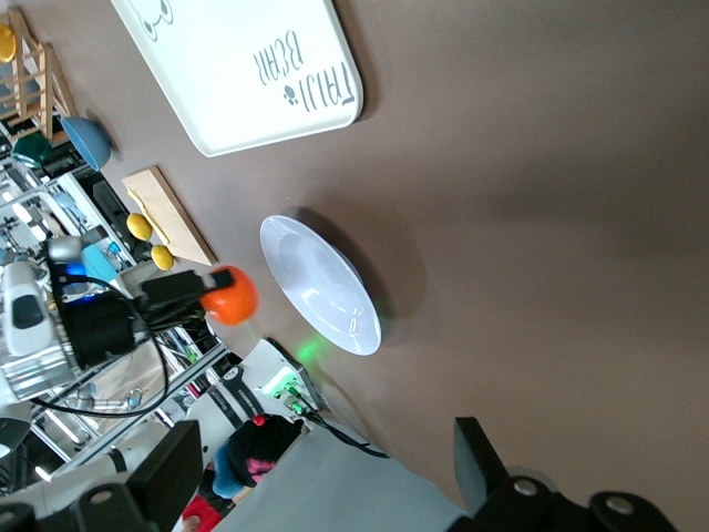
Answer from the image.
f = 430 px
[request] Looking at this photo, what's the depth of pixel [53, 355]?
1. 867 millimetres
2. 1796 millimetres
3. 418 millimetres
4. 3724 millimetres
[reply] 3. 418 millimetres
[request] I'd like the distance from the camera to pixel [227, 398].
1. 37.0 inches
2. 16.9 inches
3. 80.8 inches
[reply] 1. 37.0 inches
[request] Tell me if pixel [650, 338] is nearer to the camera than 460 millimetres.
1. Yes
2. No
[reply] 1. Yes
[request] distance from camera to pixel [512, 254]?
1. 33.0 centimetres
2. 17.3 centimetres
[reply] 1. 33.0 centimetres
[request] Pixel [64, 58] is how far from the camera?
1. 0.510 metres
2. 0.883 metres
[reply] 2. 0.883 metres
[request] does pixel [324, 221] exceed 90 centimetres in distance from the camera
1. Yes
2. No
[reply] 2. No
